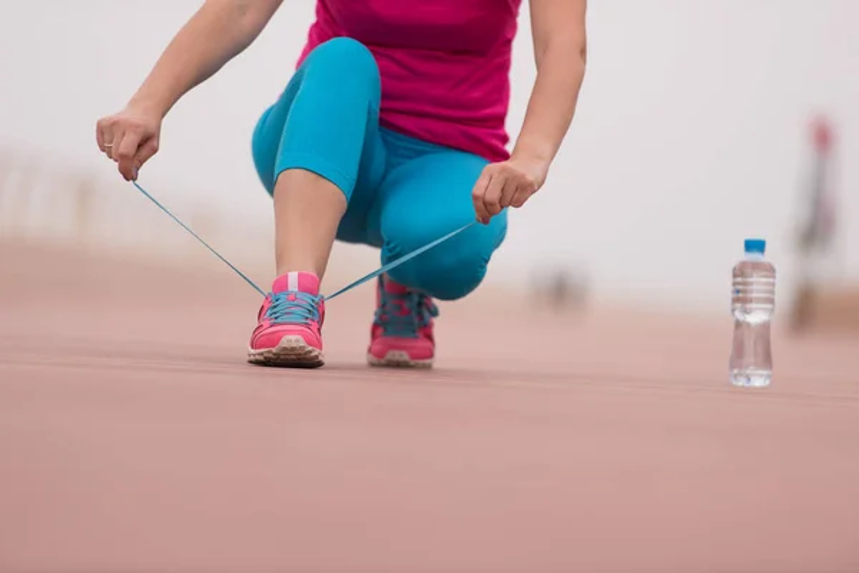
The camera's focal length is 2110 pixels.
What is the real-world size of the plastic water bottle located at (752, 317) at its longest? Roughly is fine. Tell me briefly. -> Estimated 0.2 meters.
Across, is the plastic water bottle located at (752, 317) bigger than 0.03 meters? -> Yes
